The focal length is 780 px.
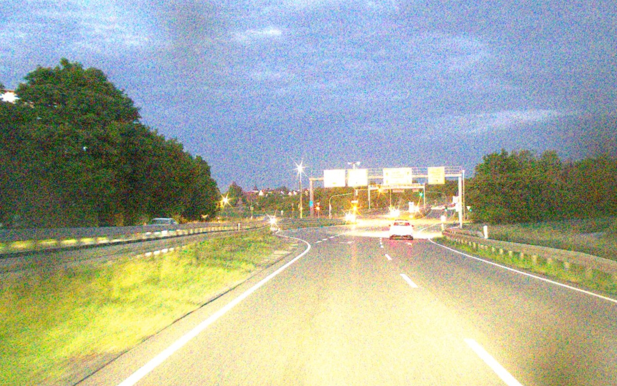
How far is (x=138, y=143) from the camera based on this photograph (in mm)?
65544

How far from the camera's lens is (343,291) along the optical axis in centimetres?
1604

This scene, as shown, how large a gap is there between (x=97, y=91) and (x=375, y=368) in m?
53.8

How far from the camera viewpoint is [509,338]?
971cm

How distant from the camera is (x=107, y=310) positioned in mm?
11509

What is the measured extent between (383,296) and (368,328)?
4.28 meters

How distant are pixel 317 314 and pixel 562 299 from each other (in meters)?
5.01

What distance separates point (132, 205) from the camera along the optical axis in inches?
2849

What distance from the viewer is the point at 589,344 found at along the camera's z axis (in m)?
9.06

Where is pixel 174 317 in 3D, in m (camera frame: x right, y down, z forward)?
(-2.02, 1.80, 12.01)

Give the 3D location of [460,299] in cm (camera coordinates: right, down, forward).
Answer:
(280, 187, 1426)

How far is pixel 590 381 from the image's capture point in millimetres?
7122

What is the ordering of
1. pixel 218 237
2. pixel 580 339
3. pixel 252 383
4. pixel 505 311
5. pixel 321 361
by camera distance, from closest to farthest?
pixel 252 383 < pixel 321 361 < pixel 580 339 < pixel 505 311 < pixel 218 237

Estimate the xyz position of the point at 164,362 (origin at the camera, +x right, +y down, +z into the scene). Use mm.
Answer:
(-1514, 1708, 8338)

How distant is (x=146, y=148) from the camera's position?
219 ft

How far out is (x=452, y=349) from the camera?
8822mm

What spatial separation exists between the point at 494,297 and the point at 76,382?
908cm

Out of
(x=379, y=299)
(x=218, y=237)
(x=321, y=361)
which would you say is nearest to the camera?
(x=321, y=361)

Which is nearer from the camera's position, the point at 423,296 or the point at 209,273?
the point at 423,296

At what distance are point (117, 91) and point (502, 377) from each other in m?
63.8

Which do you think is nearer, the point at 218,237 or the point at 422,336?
the point at 422,336

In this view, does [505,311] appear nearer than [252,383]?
No

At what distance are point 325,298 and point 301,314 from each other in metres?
2.53
